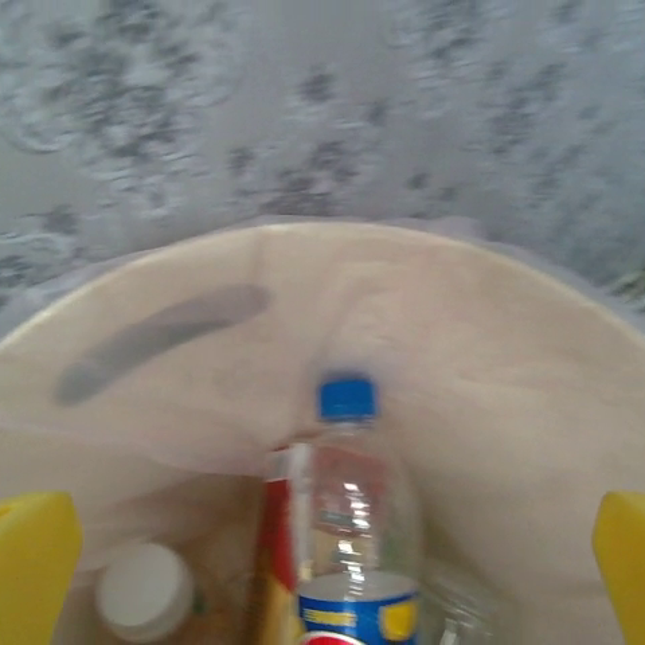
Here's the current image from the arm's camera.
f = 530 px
By how much should the gripper move forward to bring its tips level with the blue label? Roughly is fine. -> Projected onto the approach axis, the distance from the fingertips to the blue label comes to 8 centimeters.
In the robot's wrist image, does the tool tip move up or down to aim at the blue label? -> In the camera picture, the vertical way to aim at the blue label is down.
Tell me whether the blue label is left or right of the end effector. -> Relative to my fingers, the blue label is on my right.
